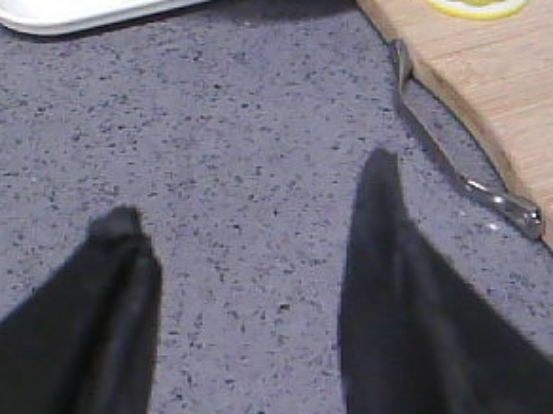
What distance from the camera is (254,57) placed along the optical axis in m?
0.43

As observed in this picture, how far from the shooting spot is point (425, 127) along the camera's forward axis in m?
0.39

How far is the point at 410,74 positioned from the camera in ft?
1.37

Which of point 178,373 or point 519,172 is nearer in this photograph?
point 178,373

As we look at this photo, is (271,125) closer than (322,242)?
No

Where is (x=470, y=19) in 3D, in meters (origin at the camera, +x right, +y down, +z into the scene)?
(0.091, -0.087, 0.428)

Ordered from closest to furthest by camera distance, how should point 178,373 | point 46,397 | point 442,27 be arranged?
point 46,397 → point 178,373 → point 442,27

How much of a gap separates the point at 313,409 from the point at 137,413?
21.9 centimetres

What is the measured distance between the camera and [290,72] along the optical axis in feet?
1.40

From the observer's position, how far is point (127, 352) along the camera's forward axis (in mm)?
98

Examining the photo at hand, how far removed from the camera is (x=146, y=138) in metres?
0.40

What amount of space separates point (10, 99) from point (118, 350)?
341 millimetres

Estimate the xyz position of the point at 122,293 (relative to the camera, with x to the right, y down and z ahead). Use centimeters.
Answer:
(-1.6, 0.9, 9.9)

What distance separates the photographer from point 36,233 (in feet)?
1.19

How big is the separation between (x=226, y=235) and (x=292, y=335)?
5.0cm

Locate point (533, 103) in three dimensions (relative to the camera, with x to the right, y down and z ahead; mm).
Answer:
(108, -44, 392)

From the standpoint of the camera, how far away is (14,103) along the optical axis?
41.1 centimetres

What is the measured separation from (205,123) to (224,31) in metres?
0.07

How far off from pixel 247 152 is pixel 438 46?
0.10m

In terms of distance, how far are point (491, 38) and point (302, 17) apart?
0.09 m

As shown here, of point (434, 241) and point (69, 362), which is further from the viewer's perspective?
point (434, 241)

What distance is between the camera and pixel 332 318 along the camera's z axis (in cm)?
34.2

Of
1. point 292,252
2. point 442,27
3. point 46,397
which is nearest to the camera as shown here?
point 46,397
